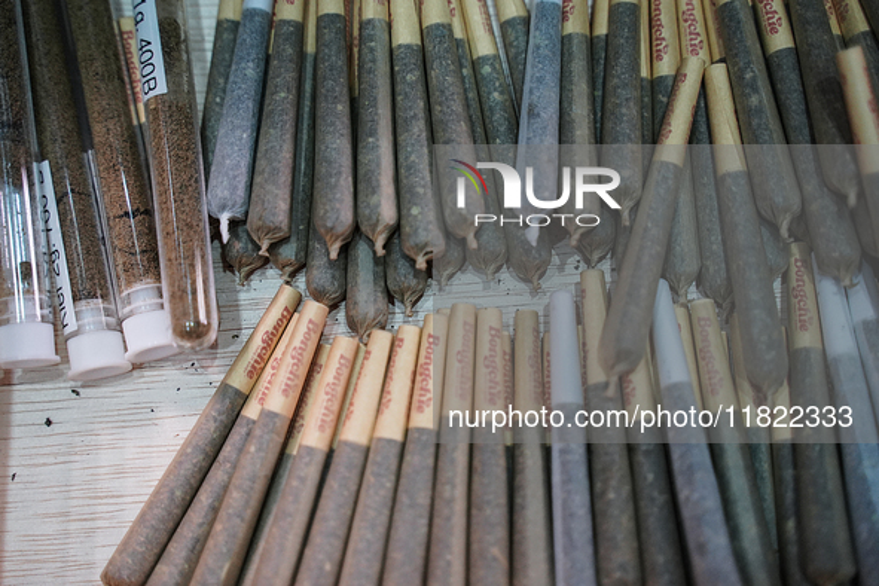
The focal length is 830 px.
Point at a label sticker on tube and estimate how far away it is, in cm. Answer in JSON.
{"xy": [55, 247], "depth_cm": 28.5}
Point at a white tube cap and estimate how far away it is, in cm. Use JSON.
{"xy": [97, 356], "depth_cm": 27.6}
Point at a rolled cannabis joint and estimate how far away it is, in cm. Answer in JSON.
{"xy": [744, 243], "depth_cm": 26.4}
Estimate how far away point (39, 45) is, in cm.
29.4
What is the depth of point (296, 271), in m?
0.30
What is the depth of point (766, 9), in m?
0.30
